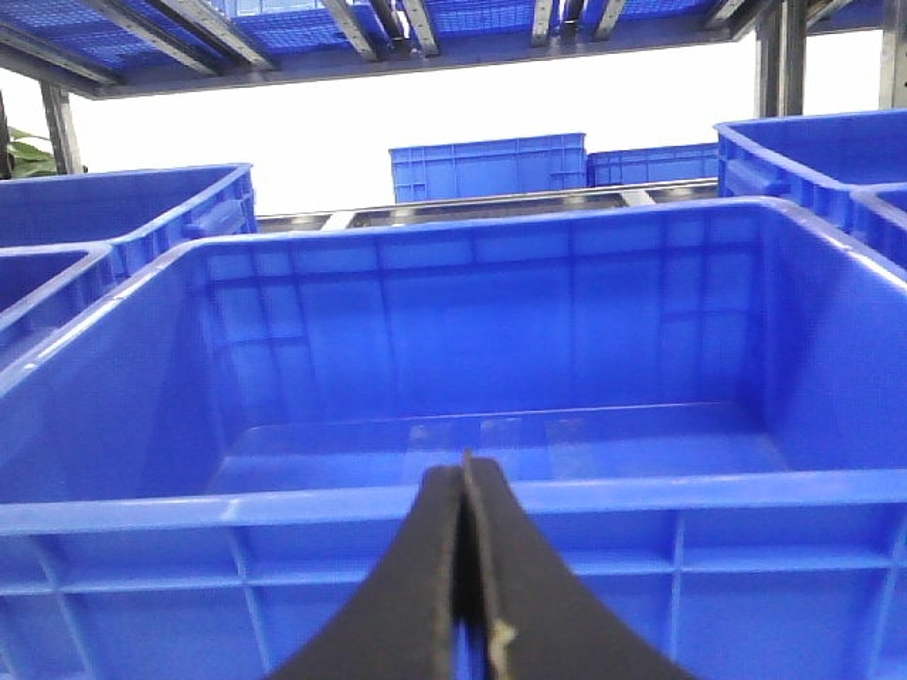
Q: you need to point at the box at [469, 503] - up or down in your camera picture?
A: up
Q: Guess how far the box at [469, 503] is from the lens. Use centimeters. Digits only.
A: 9.8
